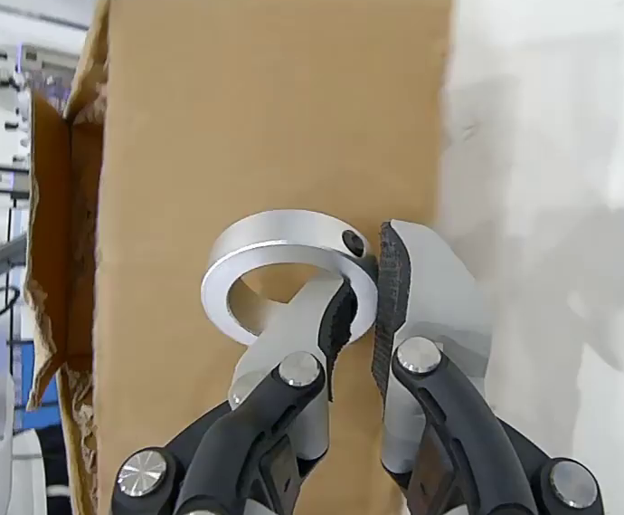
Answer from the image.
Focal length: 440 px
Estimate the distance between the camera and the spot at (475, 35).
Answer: 8.2 inches.
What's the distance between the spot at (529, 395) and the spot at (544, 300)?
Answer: 1.7 inches.
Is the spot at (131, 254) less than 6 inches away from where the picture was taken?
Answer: No.
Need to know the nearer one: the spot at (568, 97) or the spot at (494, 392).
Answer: The spot at (568, 97).
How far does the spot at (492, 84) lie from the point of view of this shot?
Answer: 7.9 inches.
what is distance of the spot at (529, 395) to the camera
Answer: 7.2 inches.
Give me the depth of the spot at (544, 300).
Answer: 6.9 inches.
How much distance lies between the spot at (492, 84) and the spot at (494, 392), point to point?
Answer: 5.9 inches.
